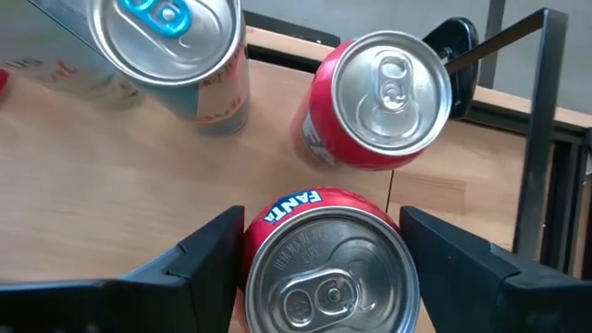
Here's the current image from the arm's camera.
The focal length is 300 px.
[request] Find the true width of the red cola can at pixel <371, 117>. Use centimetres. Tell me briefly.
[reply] Looks like 6.2 cm.
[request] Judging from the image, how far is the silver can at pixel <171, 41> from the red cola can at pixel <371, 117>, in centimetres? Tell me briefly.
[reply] approx 8.5 cm
